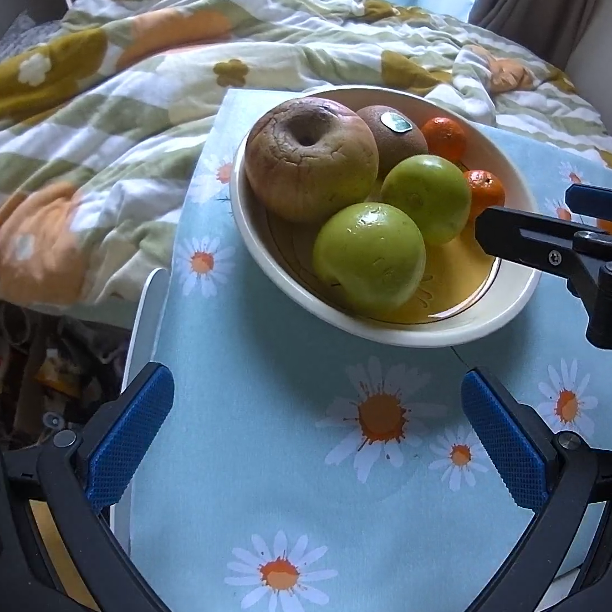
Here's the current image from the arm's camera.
Before grasping, the arm should get the bowl near 498,306 into the image centre. Should the camera yaw left or right?
Answer: right
If the items were listed from top to bottom as they appear in the image, would the green apple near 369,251 come after the kiwi?
Answer: yes
